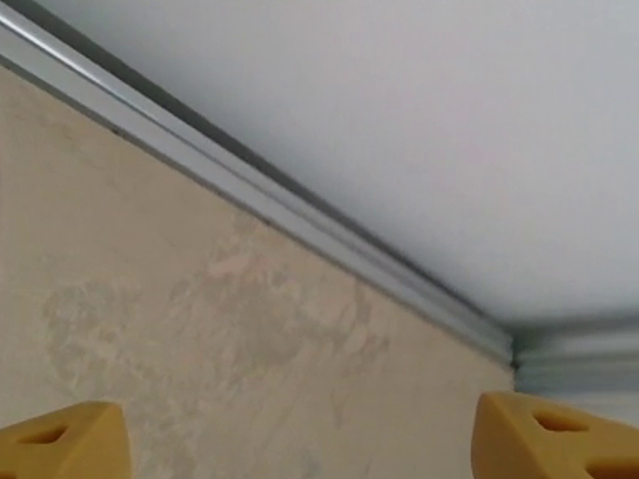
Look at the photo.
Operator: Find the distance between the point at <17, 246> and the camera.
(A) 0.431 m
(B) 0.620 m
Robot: (A)
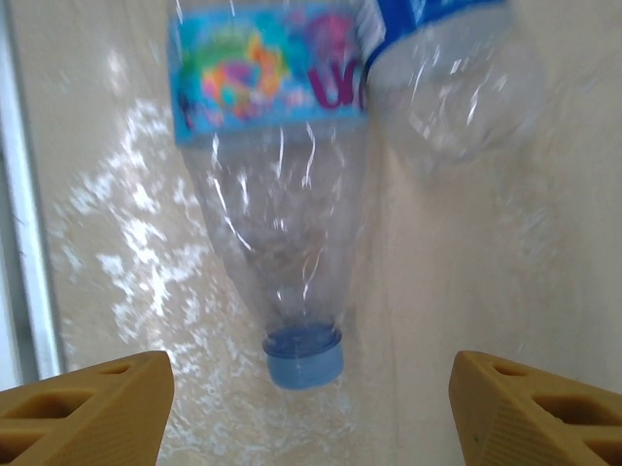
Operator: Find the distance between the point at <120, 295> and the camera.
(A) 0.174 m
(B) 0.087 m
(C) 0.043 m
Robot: (A)
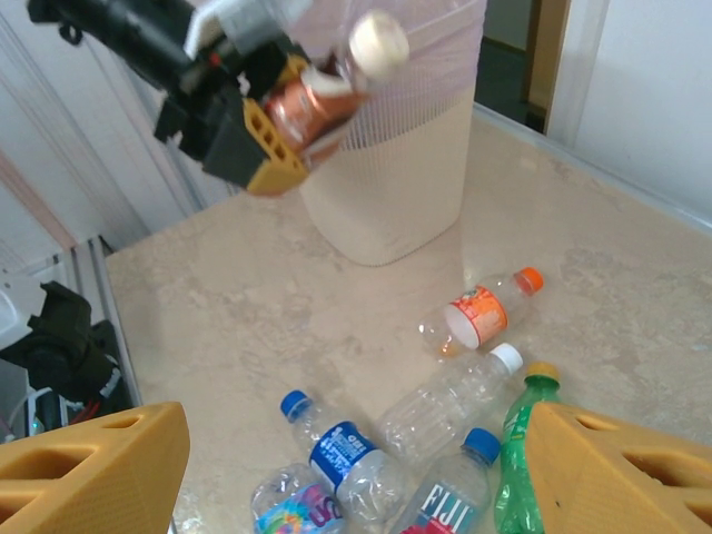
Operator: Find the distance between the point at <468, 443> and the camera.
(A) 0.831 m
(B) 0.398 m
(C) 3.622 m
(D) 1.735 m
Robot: (B)
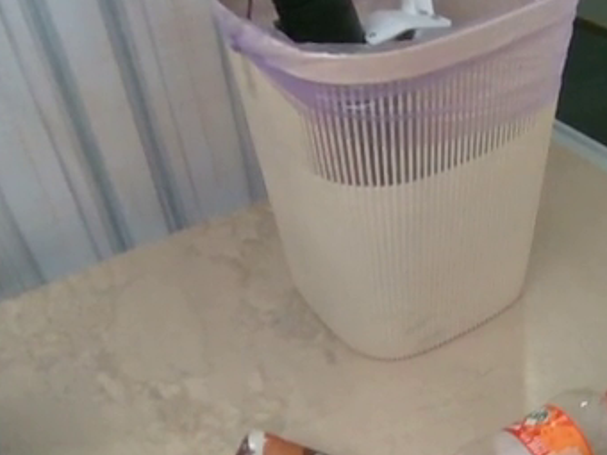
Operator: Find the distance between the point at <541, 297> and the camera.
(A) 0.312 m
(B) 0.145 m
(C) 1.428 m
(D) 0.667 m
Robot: (D)
